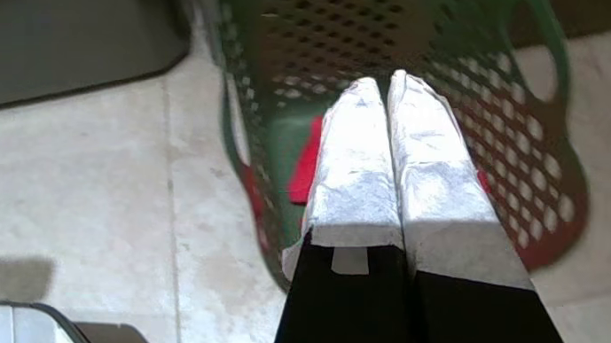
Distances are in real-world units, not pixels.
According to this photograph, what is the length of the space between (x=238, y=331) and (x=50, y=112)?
403 mm

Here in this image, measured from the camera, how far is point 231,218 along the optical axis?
29.36 inches

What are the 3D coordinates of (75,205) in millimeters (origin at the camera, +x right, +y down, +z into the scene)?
(-292, 41, 753)

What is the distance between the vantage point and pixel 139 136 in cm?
79.3

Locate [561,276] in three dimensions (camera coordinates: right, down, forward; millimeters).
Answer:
(325, 132, 718)

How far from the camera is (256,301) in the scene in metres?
0.70

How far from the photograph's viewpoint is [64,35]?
2.371 ft

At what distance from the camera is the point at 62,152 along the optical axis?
783 mm

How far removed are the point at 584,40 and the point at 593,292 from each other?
0.40 m

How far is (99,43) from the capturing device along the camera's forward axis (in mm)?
750

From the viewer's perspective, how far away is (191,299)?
27.79 inches

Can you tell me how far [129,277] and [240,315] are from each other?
14.4 cm

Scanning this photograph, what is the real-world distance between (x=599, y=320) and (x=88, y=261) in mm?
628

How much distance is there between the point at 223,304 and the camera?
70.2 cm

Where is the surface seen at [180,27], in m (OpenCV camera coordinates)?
(-0.175, -0.204, 0.799)

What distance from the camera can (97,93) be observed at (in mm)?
822
